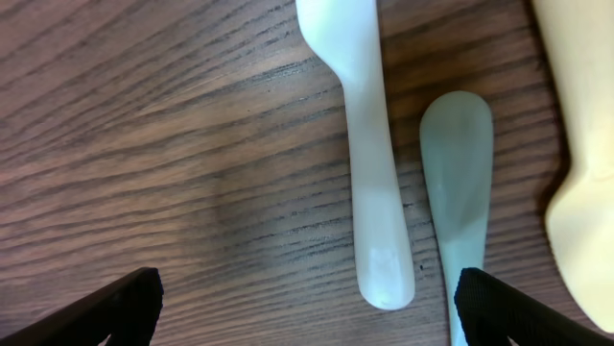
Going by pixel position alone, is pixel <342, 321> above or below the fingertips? below
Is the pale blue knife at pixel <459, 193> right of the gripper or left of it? right
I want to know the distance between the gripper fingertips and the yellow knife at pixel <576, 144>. 3.8 inches
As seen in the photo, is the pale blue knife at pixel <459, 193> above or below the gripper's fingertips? above
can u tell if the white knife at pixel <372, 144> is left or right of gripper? right
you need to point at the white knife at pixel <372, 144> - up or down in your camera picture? up
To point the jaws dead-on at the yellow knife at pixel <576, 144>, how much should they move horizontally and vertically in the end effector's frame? right 3.4 inches, up 1.5 inches
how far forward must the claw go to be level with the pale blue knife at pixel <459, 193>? 0.9 inches
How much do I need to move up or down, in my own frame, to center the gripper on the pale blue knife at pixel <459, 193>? up 0.8 inches
